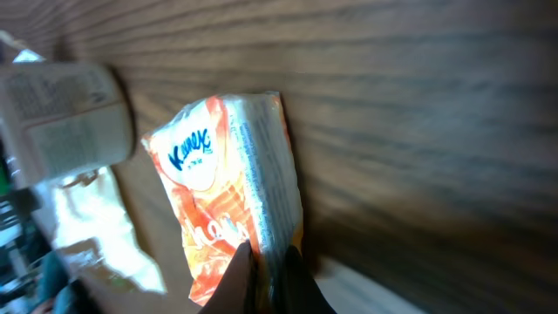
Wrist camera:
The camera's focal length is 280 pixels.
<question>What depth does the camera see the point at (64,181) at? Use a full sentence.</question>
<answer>Along the camera's viewing axis, the point at (64,181) is 223 mm out.</answer>
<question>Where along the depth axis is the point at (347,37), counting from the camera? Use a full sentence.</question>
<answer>The photo places the point at (347,37) at a depth of 74 mm.</answer>
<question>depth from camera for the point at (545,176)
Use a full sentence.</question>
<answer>From the viewpoint of this photo, the point at (545,176) is 55 mm away.</answer>
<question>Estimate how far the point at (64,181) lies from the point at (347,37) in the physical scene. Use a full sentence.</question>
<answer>distance from the point at (347,37) to the point at (64,181) is roughly 245 mm</answer>
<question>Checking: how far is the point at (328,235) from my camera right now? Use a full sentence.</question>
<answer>Along the camera's viewing axis, the point at (328,235) is 96 mm out.</answer>
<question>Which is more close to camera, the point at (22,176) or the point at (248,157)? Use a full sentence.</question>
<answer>Between the point at (22,176) and the point at (248,157), the one more in the foreground is the point at (248,157).</answer>
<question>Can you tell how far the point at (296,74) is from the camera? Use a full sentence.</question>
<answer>From where the picture was taken, the point at (296,74) is about 88 mm away.</answer>
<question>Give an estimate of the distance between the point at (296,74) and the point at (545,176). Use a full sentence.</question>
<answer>The estimated distance from the point at (545,176) to the point at (296,74) is 64 mm.</answer>
